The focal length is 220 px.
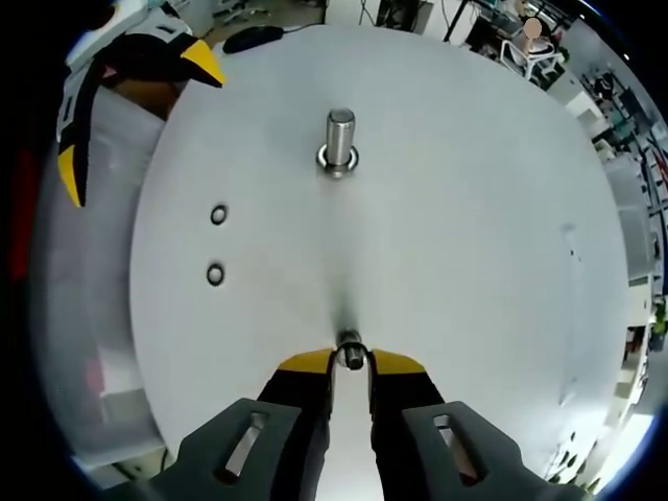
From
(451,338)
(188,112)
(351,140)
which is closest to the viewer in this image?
(351,140)

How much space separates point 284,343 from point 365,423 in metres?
0.100

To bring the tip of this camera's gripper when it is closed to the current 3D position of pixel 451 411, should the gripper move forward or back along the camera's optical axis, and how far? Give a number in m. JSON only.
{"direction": "back", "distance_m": 0.072}

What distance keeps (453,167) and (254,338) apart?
248 mm

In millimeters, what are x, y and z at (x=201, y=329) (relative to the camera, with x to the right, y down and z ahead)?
(-122, 64, 155)

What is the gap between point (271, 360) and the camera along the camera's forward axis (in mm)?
156

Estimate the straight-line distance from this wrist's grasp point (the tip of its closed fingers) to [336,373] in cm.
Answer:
4.5

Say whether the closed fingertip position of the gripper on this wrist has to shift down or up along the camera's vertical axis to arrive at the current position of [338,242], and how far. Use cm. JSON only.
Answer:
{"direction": "up", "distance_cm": 7.2}

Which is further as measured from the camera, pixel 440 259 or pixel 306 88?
pixel 306 88

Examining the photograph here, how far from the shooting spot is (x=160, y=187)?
6.86 inches

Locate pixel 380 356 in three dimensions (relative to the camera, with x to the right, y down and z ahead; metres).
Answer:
(0.018, 0.048, 0.097)

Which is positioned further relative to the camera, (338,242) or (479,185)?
(479,185)

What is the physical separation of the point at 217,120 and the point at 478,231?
309 mm

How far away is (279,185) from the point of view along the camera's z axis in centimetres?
18.1

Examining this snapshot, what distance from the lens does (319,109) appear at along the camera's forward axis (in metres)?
0.200

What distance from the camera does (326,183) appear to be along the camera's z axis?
0.604 feet

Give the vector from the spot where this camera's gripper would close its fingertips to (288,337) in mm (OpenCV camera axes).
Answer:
(-46, 2, 35)

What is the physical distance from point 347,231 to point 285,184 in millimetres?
68

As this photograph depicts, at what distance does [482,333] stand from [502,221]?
0.119 metres

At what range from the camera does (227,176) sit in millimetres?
180

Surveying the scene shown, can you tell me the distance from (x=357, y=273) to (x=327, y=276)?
0.077 feet

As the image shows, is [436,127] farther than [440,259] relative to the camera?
Yes

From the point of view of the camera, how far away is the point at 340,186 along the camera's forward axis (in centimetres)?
18.5

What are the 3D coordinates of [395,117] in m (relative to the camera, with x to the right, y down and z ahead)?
(0.057, -0.151, 0.205)

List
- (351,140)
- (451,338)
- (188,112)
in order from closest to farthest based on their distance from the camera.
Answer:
(351,140)
(451,338)
(188,112)

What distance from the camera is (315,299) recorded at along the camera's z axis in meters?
0.167

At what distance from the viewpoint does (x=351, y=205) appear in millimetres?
182
